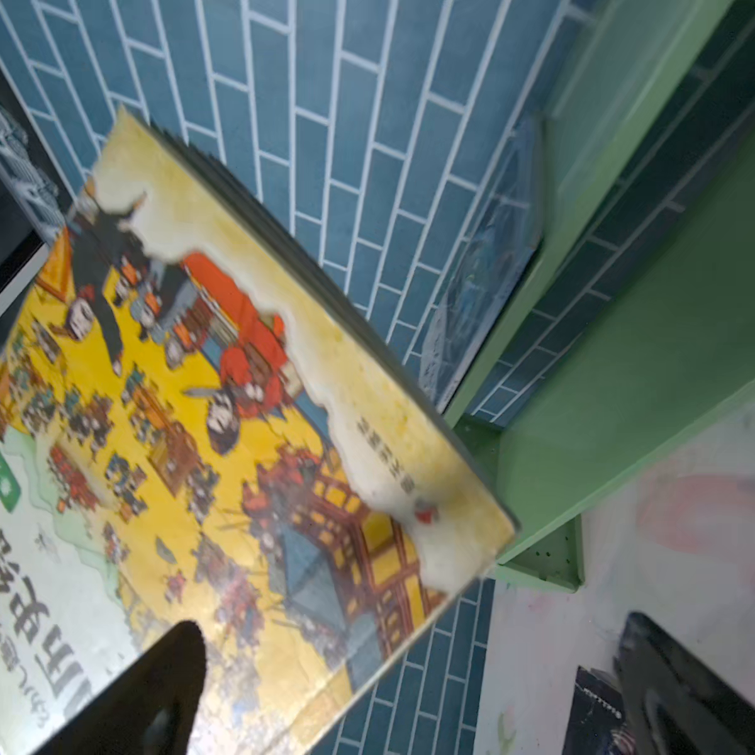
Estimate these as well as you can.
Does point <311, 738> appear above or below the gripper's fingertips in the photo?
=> Point <311, 738> appears below the gripper's fingertips in the photo.
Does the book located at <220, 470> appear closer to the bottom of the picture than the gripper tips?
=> No.
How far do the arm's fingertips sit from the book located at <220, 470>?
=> Close to 6.9cm.
